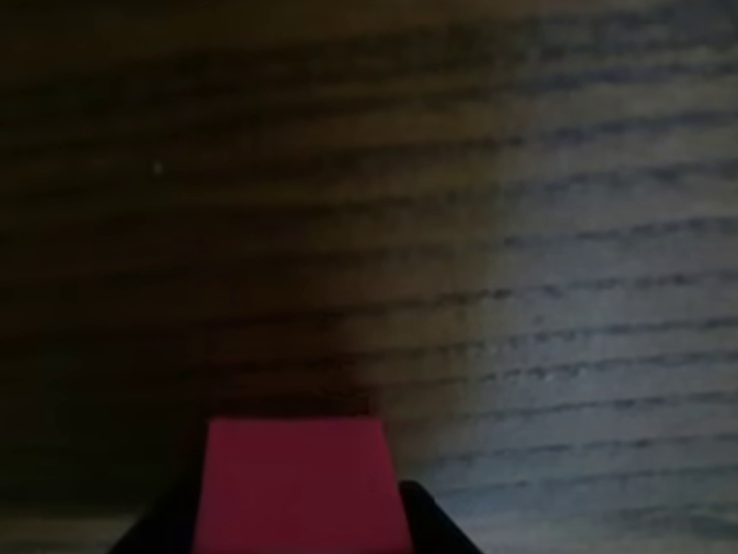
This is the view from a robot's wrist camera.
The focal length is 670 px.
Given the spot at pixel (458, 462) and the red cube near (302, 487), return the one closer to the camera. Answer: The red cube near (302, 487).
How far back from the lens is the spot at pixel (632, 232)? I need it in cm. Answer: 10 centimeters.
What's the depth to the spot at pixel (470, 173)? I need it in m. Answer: 0.09 meters.
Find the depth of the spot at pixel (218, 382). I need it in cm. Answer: 10 centimeters.
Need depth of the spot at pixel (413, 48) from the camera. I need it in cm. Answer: 8 centimeters.
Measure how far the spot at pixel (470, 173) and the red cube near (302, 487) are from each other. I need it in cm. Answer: 5 centimeters.
